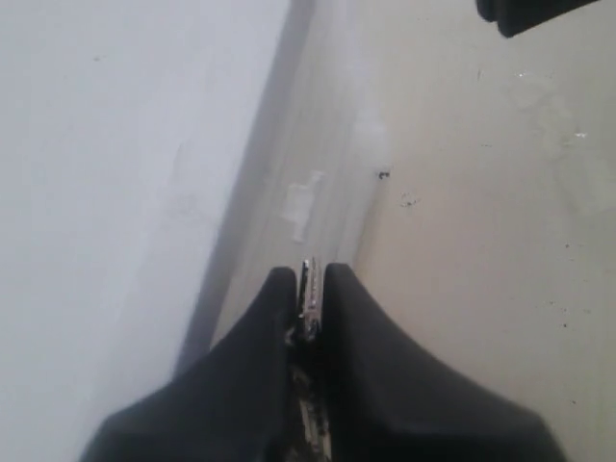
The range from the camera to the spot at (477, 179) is 351 mm.
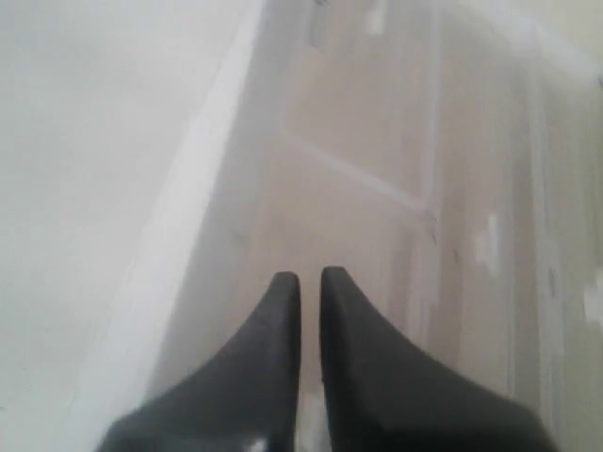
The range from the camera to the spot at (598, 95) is 344 mm.
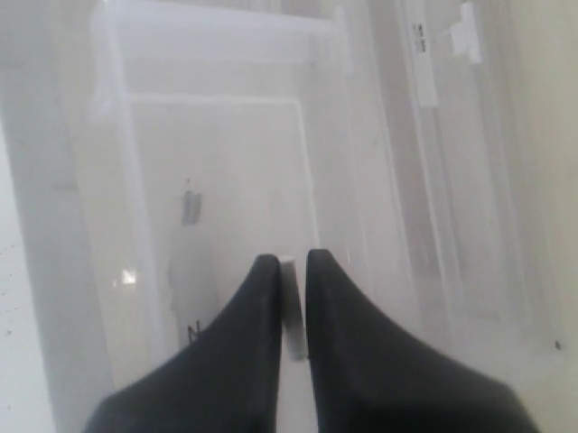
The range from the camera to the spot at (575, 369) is 228 mm.
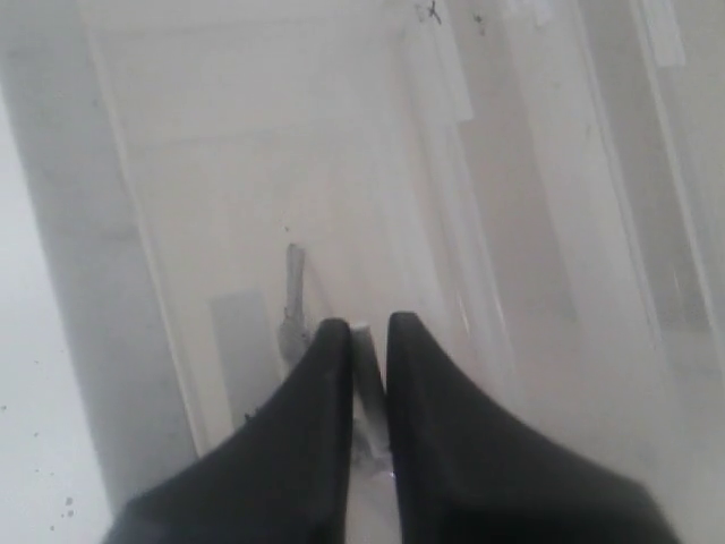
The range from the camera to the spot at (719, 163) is 227 mm.
